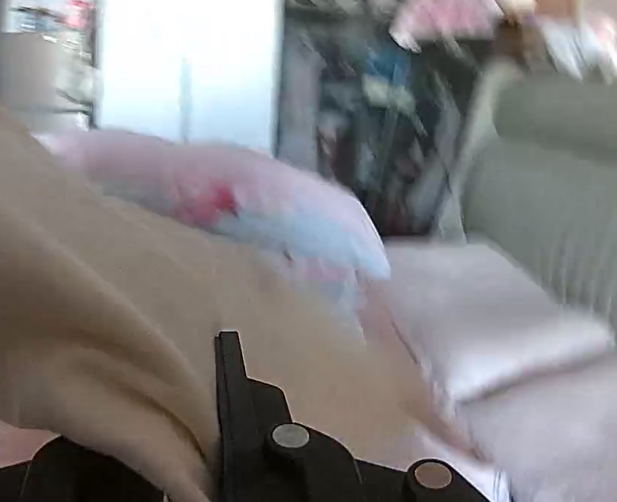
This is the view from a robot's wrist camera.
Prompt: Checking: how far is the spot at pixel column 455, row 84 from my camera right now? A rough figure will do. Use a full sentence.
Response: Seen from the camera, the spot at pixel column 455, row 84 lies at a depth of 200 cm.

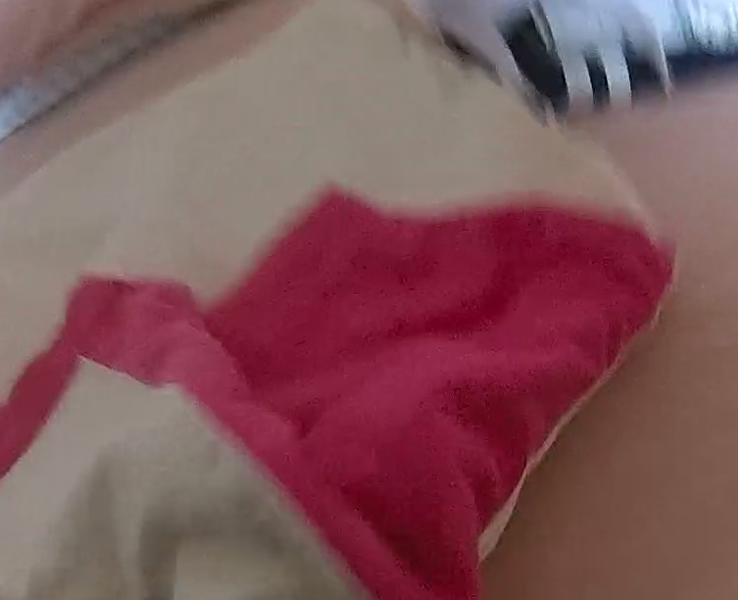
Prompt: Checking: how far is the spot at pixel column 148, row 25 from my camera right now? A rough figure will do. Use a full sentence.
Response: Seen from the camera, the spot at pixel column 148, row 25 lies at a depth of 59 cm.

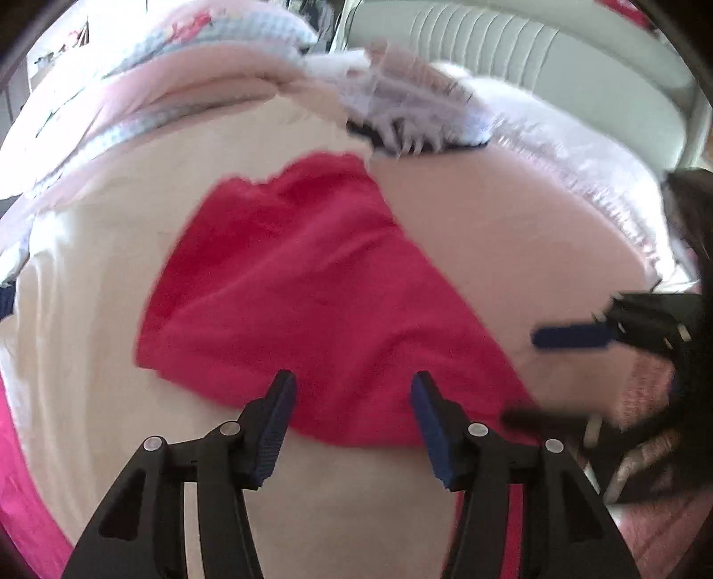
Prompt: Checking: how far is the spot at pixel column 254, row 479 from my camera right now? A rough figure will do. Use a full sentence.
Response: Seen from the camera, the spot at pixel column 254, row 479 lies at a depth of 6 cm.

